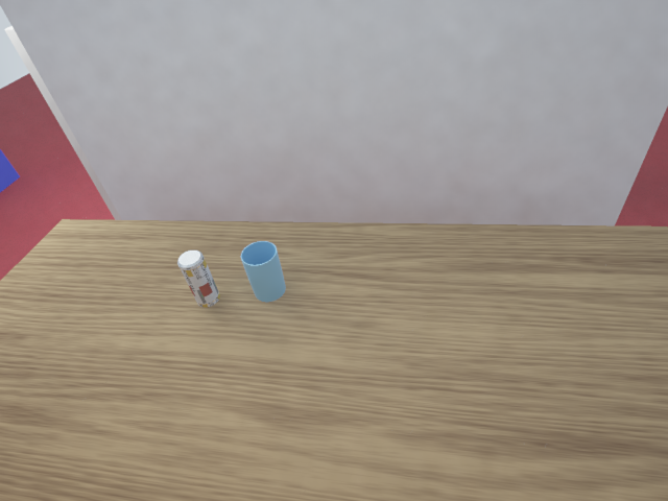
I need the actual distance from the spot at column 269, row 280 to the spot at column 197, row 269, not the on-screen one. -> About 14.9 cm.
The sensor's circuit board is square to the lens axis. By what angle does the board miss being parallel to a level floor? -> About 48 deg.
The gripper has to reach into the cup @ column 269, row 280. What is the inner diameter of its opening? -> About 7.2 cm.
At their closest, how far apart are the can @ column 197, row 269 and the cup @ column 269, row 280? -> About 7.7 cm.
